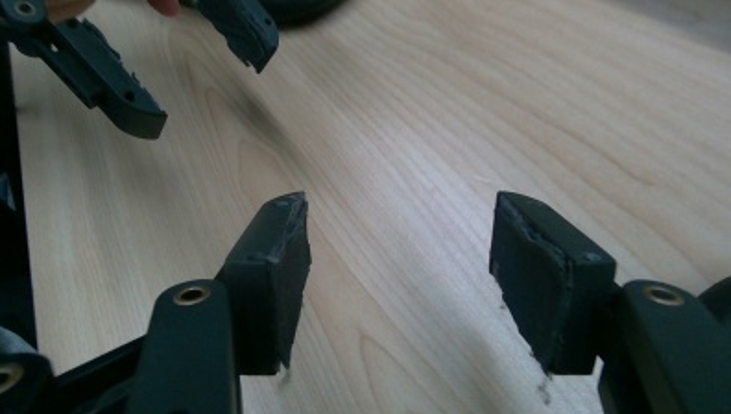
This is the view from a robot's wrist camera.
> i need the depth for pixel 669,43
In camera coordinates, pixel 669,43 has a depth of 19.3 cm.
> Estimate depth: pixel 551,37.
Relative to the camera, pixel 551,37 sits at a depth of 21.2 cm.
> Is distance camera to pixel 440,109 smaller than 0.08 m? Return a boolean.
false
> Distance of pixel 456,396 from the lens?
Pixel 456,396 lies at roughly 13.7 cm from the camera.
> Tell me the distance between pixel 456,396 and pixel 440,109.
The segment joining pixel 456,396 and pixel 440,109 has a length of 13.2 cm.
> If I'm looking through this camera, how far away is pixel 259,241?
Pixel 259,241 lies at roughly 7.8 cm from the camera.
